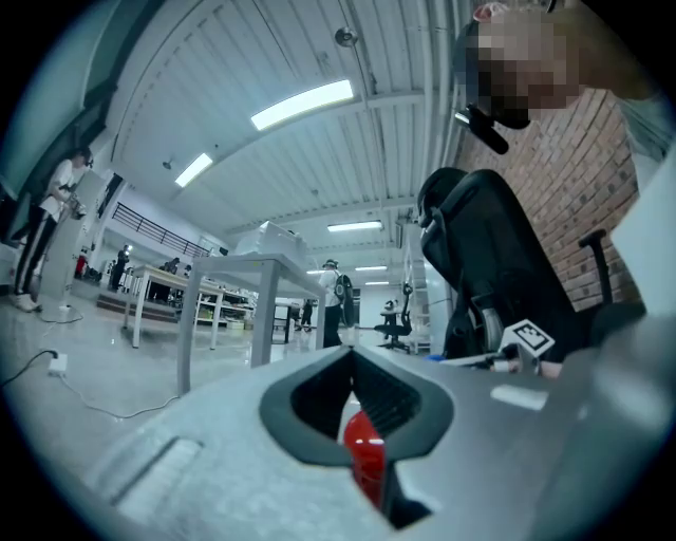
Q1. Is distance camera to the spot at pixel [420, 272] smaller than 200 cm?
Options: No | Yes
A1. No

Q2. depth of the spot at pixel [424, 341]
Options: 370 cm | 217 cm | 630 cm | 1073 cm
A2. 217 cm

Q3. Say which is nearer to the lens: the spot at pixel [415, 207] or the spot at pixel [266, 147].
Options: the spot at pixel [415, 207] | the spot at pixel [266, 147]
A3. the spot at pixel [266, 147]

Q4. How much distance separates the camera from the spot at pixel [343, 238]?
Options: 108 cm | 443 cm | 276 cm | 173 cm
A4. 443 cm

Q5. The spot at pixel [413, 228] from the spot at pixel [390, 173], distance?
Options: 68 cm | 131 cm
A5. 131 cm

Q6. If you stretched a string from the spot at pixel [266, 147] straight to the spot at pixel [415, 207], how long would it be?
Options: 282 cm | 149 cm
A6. 282 cm

